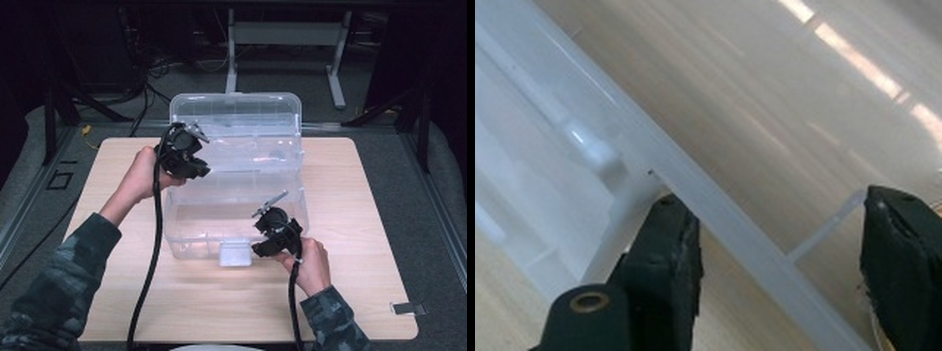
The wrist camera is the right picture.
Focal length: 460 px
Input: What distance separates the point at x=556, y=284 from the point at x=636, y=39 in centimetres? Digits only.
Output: 9.9
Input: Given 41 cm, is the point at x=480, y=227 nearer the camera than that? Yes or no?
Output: yes
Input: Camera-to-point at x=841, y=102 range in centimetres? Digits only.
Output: 17.4
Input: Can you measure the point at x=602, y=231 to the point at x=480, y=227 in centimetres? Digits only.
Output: 4.8
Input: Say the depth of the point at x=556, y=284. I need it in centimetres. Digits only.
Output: 16.9
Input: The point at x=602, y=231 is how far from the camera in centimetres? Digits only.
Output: 16.9
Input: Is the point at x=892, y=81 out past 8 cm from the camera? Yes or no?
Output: yes
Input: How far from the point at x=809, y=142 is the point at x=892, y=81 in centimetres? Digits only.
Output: 4.1
